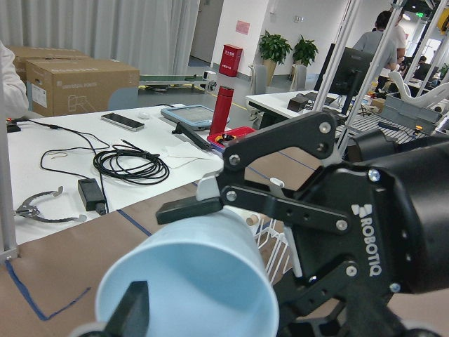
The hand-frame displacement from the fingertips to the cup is 1.0 inches left, 0.1 inches up and 0.6 inches forward.
